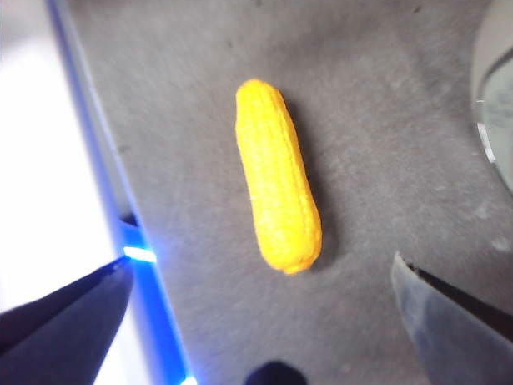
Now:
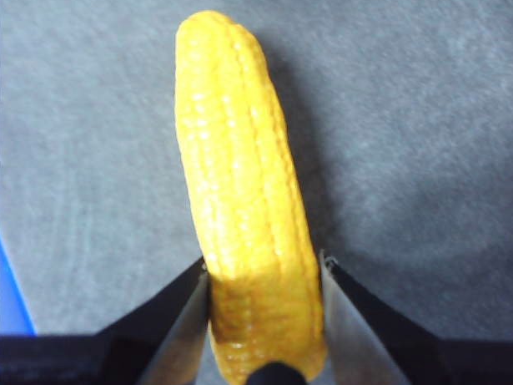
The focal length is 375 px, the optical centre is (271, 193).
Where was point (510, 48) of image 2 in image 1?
[423, 86]
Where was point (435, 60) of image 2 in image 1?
[384, 93]
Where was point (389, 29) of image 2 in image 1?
[359, 78]
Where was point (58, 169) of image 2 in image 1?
[171, 156]
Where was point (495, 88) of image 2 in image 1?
[417, 107]
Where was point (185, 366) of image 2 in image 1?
on the gripper
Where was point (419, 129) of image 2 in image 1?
[377, 129]
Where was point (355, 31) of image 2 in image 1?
[341, 79]
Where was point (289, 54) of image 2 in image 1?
[305, 91]
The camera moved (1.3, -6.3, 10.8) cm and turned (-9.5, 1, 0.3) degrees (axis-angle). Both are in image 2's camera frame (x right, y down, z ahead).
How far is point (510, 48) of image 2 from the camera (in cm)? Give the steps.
Match in image 1: (423, 86)
Lens distortion: small
Without the rotation = (423, 86) rotated by (9.5, -1, -0.3) degrees = (424, 15)
Disparity in x = 424 - 510 = -86 px
Pixels from centre = 424 - 271 = 153 px
Depth = (focal length * move right - pixels from centre * move ahead) / disparity = (375 * 1.3 - 153 * 10.8) / (-86) = (487.5 - 1652.4) / (-86) = -1164.9 / (-86) = 13.5 cm
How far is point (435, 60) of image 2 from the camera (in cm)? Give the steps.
Match in image 1: (384, 93)
Lens distortion: small
Without the rotation = (384, 93) rotated by (9.5, -1, -0.3) degrees = (383, 23)
Disparity in x = 383 - 435 = -52 px
Pixels from centre = 383 - 271 = 112 px
Depth = (focal length * move right - pixels from centre * move ahead) / disparity = (375 * 1.3 - 112 * 10.8) / (-52) = (487.5 - 1209.6) / (-52) = -722.1 / (-52) = 13.9 cm
